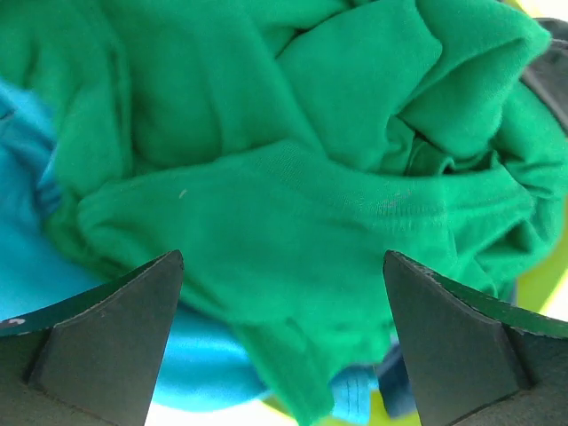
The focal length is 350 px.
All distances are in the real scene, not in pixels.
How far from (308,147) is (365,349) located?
0.382ft

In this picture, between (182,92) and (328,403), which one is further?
(328,403)

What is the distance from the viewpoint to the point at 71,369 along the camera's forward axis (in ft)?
0.24

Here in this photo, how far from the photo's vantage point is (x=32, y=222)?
6.29 inches

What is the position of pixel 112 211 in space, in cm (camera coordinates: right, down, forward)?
(-7.5, -0.3, 15.8)

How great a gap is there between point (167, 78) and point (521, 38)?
0.13 m

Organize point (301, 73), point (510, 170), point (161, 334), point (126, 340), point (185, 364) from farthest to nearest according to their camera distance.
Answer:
point (510, 170) > point (185, 364) > point (301, 73) > point (161, 334) > point (126, 340)

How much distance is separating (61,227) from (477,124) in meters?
0.20

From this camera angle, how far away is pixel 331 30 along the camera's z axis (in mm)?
138

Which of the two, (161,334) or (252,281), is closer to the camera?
(161,334)

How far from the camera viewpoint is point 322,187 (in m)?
0.15

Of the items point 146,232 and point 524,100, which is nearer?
point 146,232

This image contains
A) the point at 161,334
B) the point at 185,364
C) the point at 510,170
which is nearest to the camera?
the point at 161,334

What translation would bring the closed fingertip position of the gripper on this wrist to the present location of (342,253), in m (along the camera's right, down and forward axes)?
(0.031, -0.001, 0.011)

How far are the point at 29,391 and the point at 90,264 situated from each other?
0.11m

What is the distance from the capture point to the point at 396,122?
18.3 centimetres

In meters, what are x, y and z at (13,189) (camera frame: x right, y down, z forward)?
(-0.122, -0.014, 0.160)

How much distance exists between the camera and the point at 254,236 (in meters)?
0.16

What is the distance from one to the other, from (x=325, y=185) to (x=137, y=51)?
0.306 feet

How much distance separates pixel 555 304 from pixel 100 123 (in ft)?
0.94

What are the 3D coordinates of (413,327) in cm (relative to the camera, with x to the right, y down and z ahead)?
(4.5, 3.6, 11.3)

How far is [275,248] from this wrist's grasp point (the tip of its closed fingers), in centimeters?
1.0

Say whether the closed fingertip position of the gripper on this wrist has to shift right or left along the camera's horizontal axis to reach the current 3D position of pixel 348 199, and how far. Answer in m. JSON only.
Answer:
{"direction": "right", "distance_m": 0.033}

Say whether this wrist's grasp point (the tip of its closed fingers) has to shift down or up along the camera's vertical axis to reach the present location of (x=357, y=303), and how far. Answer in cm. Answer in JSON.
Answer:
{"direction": "down", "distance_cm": 2.3}

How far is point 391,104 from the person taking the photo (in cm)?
13.6

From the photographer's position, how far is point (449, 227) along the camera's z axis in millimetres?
174

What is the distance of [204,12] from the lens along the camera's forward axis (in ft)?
0.42
